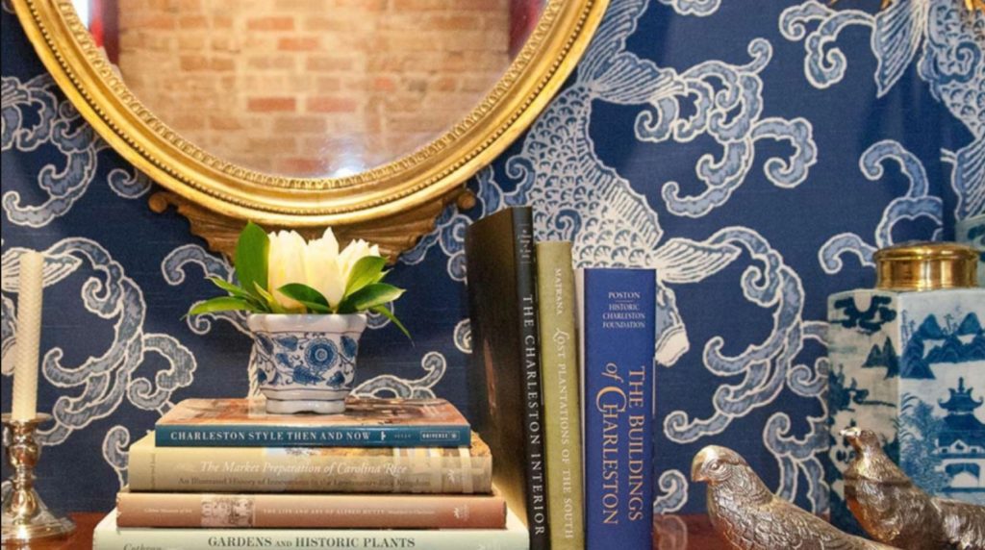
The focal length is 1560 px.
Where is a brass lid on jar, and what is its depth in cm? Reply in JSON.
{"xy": [926, 266], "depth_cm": 118.2}
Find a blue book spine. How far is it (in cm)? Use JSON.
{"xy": [311, 437], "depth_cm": 107.8}
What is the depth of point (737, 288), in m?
1.32
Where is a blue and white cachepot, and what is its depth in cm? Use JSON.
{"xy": [305, 361], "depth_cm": 113.0}
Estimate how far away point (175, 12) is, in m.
1.28
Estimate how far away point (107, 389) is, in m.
1.29
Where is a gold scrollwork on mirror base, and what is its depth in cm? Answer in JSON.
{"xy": [372, 229], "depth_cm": 129.3}
